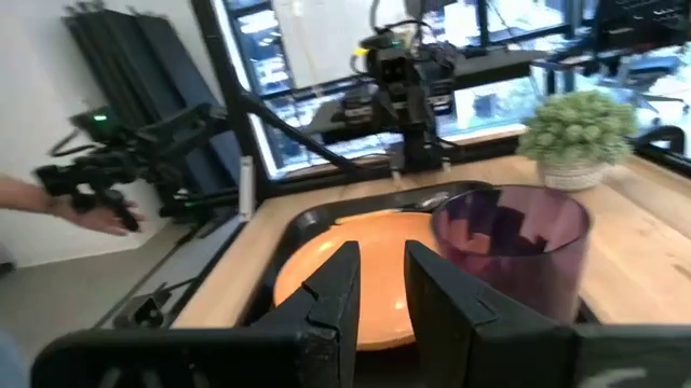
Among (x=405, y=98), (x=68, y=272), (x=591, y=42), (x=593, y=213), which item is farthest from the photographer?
(x=68, y=272)

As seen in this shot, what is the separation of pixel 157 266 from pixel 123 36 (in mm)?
1682

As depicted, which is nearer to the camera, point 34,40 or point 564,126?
point 564,126

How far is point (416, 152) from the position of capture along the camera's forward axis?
0.748m

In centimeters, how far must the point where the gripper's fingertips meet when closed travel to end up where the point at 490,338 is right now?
5.5

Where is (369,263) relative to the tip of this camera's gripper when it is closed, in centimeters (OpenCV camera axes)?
(1.3, 7.4, 36.2)

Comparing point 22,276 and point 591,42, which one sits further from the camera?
point 22,276

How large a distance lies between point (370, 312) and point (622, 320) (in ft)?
0.770

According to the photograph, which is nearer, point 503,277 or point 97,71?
point 503,277

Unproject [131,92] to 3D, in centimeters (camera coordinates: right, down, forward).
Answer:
(-164.9, -76.6, 258.7)

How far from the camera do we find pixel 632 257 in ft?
1.255

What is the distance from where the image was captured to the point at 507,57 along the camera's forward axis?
113.4cm

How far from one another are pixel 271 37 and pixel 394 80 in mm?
3161

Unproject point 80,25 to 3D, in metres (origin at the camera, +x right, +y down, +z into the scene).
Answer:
(-1.893, -1.180, 2.411)

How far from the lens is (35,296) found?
261.2cm

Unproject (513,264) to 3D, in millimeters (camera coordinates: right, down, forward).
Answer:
(81, 35, 176)

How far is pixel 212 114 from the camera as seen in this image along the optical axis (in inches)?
34.05

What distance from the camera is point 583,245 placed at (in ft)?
0.586

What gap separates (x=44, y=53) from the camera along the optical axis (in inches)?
92.66

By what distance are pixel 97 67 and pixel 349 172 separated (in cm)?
267.2

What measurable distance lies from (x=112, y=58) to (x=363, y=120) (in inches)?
106.89

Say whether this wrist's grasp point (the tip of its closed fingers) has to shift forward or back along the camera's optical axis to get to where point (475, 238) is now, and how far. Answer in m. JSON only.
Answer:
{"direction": "forward", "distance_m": 0.143}

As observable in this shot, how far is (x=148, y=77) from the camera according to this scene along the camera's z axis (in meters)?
2.594

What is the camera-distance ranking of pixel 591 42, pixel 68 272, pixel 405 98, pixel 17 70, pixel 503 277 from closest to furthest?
pixel 503 277
pixel 405 98
pixel 591 42
pixel 17 70
pixel 68 272

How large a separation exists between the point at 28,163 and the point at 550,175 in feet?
11.451

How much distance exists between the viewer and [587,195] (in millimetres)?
518

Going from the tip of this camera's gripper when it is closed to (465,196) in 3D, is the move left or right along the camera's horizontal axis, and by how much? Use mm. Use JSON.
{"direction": "right", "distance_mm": 71}
